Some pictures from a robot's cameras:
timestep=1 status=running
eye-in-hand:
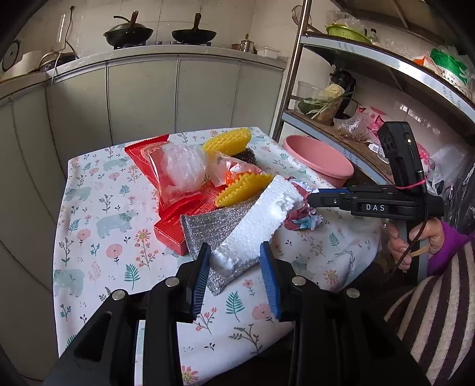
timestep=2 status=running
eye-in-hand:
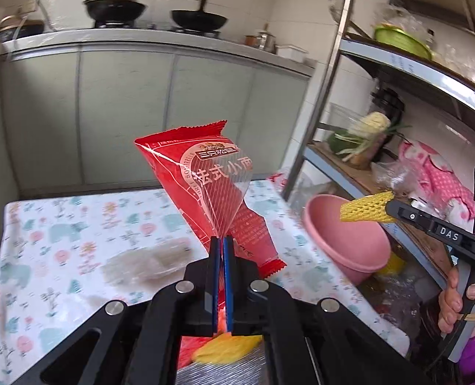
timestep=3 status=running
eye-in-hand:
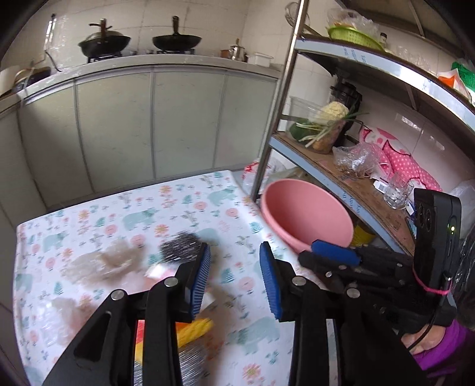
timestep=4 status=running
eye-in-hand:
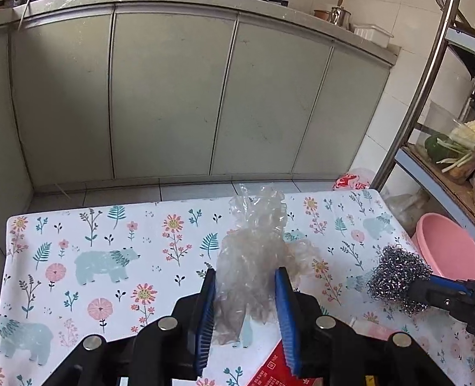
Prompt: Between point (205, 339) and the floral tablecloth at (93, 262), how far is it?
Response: 17.8 centimetres

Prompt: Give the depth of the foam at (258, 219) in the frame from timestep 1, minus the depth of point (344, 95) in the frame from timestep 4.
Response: -85.8 centimetres

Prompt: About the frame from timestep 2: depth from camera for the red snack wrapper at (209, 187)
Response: 12.9 centimetres

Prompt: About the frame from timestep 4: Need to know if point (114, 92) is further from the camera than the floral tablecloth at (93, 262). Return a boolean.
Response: True

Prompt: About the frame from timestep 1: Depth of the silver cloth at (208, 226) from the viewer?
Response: 20.2 centimetres

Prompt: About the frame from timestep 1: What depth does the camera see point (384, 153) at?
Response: 19.0 centimetres

